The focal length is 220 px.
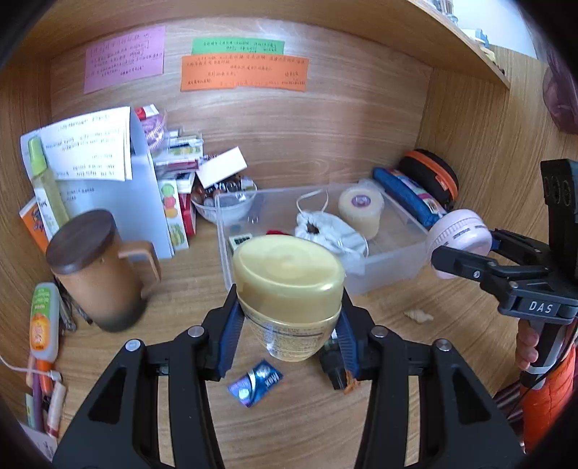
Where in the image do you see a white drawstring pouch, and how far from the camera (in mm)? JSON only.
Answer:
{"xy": [327, 231], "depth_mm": 266}

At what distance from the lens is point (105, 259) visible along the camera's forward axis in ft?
0.47

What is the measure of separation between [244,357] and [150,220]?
20.5cm

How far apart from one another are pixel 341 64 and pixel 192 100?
26.8 cm

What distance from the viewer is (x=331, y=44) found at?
27.8 cm

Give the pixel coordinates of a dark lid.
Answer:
(83, 240)

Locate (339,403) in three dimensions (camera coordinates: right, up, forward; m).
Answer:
(0.047, -0.160, 0.159)

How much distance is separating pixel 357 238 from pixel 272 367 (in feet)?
0.60

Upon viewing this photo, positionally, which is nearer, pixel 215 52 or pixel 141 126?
pixel 141 126

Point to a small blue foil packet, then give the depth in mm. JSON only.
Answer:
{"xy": [255, 383], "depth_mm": 166}

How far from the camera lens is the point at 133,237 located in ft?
0.83

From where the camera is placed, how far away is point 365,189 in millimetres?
323

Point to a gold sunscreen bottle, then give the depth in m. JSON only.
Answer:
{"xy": [289, 289], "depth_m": 0.087}

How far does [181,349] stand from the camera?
6.3 centimetres

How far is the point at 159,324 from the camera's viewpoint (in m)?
0.20

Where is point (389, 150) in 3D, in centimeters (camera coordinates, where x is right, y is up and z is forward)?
(23.8, 19.7, 46.2)

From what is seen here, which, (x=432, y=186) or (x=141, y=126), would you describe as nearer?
(x=141, y=126)

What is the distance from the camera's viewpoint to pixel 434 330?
222 mm

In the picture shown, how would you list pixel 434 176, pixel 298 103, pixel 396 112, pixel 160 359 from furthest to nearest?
pixel 396 112
pixel 434 176
pixel 298 103
pixel 160 359

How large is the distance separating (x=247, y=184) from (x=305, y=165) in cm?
13.6

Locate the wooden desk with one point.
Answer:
(307,426)

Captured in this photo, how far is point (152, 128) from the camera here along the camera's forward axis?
0.715 ft
